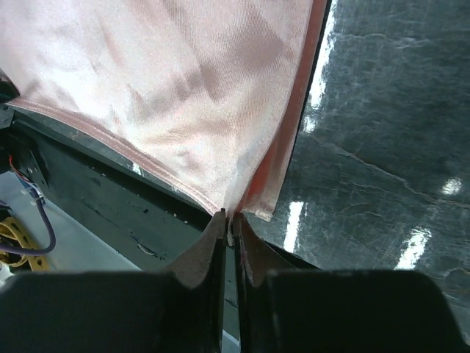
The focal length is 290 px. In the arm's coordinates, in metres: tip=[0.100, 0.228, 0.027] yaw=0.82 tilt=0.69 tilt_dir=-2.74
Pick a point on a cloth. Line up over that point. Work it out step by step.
Cloth: pixel (192, 87)
Where the gripper would land: (241, 206)
Gap right in the picture ≈ -0.032 m
Gap up in the picture ≈ 0.058 m
Picture right, in the arm's axes = (cos(yaw), sin(yaw)) = (cos(0.82), sin(0.82)) = (0.682, 0.731)
Picture up, in the arm's axes = (-sin(yaw), cos(yaw)) = (-0.731, 0.682)
Move = gap right × picture right + gap up × picture up = -0.032 × (0.682, 0.731) + 0.058 × (-0.731, 0.682) = (-0.064, 0.016) m
Goal = tip + move = (0.100, 0.228) + (-0.064, 0.016) = (0.036, 0.244) m
Distance to move = √((-0.064)² + 0.016²) = 0.066 m
Already lined up (within 0.02 m)? 0.066 ≥ 0.02, so no
